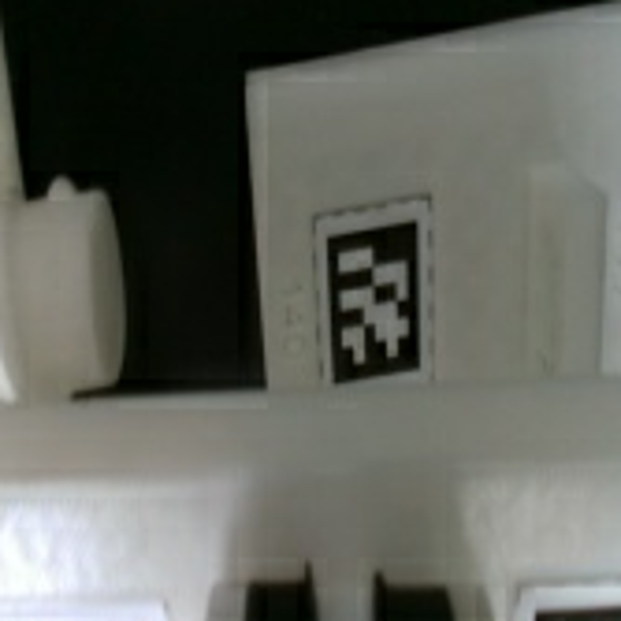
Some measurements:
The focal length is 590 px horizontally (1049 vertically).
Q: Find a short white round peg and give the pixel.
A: (39, 291)
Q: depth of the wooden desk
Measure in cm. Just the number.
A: No wooden desk in view
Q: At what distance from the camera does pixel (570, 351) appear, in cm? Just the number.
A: 11.4
